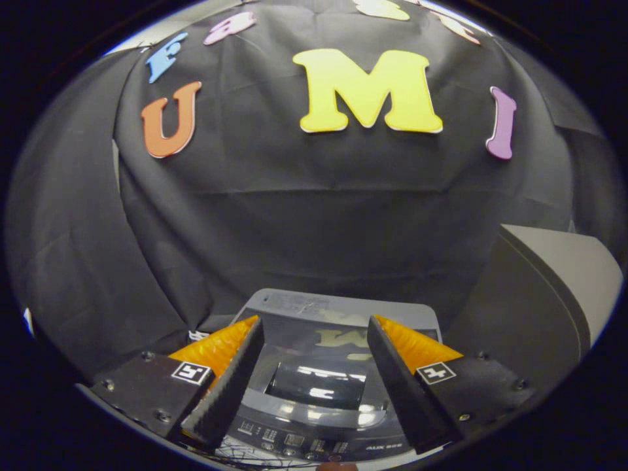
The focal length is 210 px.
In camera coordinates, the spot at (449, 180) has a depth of 48 cm.
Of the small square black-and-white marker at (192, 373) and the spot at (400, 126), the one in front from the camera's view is the small square black-and-white marker at (192, 373).
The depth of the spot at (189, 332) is 88 cm.
